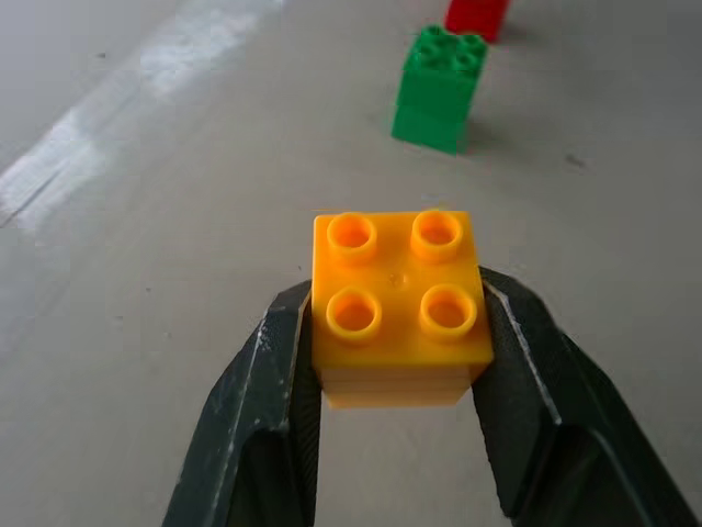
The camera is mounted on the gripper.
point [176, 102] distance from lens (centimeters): 21.2
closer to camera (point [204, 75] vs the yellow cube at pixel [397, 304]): yellow cube at pixel [397, 304]
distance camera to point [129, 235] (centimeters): 17.0
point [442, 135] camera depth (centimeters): 19.4
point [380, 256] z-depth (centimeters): 8.9
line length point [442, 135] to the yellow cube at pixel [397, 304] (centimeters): 13.3
